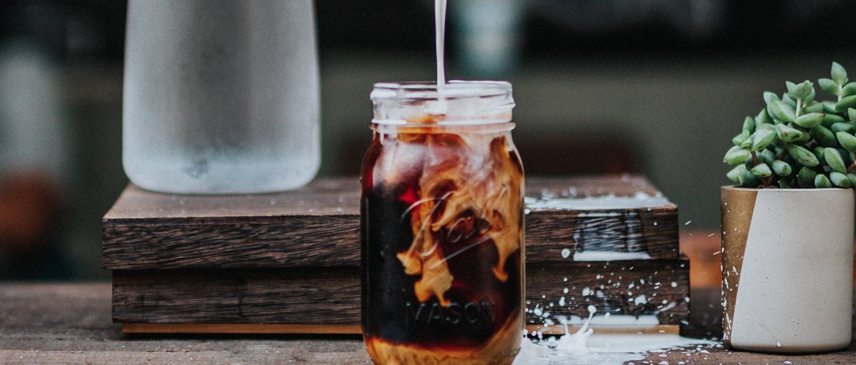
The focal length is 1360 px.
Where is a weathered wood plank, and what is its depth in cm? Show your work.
Position in the image: (344, 294)
Endpoints: (113, 298), (686, 285)
Size in pixels = √((686 − 113)² + (298 − 285)²) = 573 px
Real size ≈ 33.4 cm
Distance = focal length × real size ÷ size in pixels = 1360 × 33.4 ÷ 573 = 79.3 cm
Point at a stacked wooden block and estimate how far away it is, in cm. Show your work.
Position in the image: (321, 256)
Endpoints: (102, 261), (680, 256)
Size in pixels = √((680 − 102)² + (261 − 256)²) = 578 px
Real size ≈ 33.4 cm
Distance = focal length × real size ÷ size in pixels = 1360 × 33.4 ÷ 578 = 78.6 cm
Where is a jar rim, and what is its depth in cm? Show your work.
Position in the image: (439, 91)
Endpoints: (372, 91), (509, 88)
Size in pixels = √((509 − 372)² + (91 − 88)²) = 137 px
Real size ≈ 6.9 cm
Distance = focal length × real size ÷ size in pixels = 1360 × 6.9 ÷ 137 = 68.5 cm
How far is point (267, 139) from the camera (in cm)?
86.7
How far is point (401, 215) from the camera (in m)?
0.681
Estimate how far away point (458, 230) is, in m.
0.676
